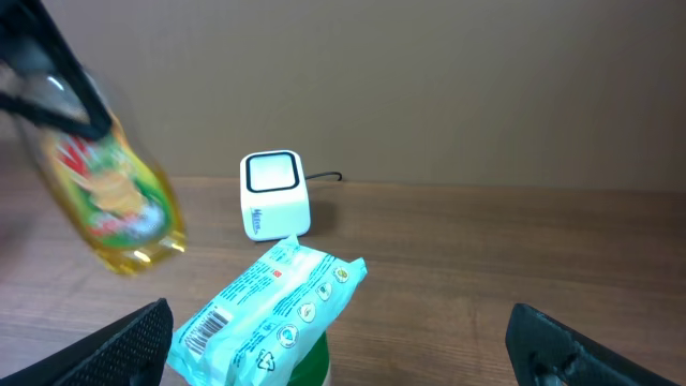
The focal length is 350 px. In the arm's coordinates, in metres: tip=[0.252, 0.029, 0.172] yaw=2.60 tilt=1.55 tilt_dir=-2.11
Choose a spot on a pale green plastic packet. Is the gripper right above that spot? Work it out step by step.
Pale green plastic packet: at (241, 343)
Spot straight below the gripper: below the picture
Error right in the picture ≈ -0.054 m
Error up in the picture ≈ 0.059 m
Picture right, in the arm's axes = (cos(yaw), sin(yaw)) = (cos(2.60), sin(2.60)) = (-0.857, 0.516)
Picture up, in the arm's axes = (-sin(yaw), cos(yaw)) = (-0.516, -0.857)
Move = error right × picture right + error up × picture up = -0.054 × (-0.857, 0.516) + 0.059 × (-0.516, -0.857) = (0.016, -0.078) m
Target = tip + move = (0.252, 0.029) + (0.016, -0.078) = (0.268, -0.049) m
Length of the move = √(0.016² + (-0.078)²) = 0.080 m
Lined up (within 0.02 m)? 0.080 ≥ 0.02, so no
